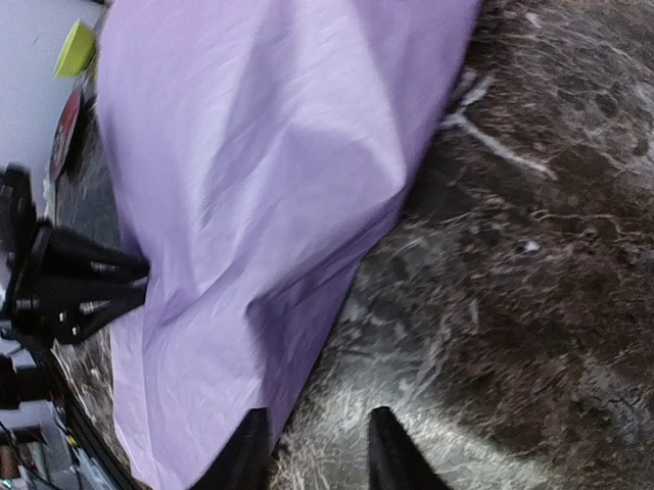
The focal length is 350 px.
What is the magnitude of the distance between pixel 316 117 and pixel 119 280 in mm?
215

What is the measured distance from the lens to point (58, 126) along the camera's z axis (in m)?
0.483

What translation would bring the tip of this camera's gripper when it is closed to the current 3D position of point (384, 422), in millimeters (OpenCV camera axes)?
(17, -6, -12)

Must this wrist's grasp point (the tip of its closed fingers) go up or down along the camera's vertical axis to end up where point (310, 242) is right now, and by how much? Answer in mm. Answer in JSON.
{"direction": "up", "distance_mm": 53}

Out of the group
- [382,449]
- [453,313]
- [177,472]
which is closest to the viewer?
[382,449]

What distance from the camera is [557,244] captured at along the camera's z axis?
101 mm

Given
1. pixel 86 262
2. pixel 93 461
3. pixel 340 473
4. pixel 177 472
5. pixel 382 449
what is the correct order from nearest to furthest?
1. pixel 382 449
2. pixel 340 473
3. pixel 177 472
4. pixel 86 262
5. pixel 93 461

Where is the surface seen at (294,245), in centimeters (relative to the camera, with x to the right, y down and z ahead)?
(-0.7, 0.0, 11.3)

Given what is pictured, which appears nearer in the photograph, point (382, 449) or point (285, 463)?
point (382, 449)

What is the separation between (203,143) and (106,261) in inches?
6.39

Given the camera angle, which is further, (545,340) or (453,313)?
(453,313)

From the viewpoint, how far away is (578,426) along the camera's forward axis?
8.8 cm

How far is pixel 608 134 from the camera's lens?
0.090 m

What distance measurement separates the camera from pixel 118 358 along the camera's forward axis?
0.797 feet

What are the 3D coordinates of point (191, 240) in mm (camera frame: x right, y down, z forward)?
(-52, -2, 137)

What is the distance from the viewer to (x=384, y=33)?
0.090 m

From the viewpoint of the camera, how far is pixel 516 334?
0.107 m

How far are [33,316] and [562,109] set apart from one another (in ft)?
1.038

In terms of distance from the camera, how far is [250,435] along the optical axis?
0.249 feet

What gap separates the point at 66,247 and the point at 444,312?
247 millimetres

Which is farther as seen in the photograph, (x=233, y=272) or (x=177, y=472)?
(x=177, y=472)

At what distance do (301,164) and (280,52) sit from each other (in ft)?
0.122

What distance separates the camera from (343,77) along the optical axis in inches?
3.84

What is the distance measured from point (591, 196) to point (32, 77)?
2.835 feet

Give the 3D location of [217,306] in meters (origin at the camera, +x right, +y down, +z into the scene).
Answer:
(-0.038, 0.023, 0.128)

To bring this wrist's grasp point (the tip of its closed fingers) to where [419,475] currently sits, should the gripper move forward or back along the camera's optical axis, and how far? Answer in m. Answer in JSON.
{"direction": "back", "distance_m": 0.034}

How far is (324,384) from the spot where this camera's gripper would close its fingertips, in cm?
5.9
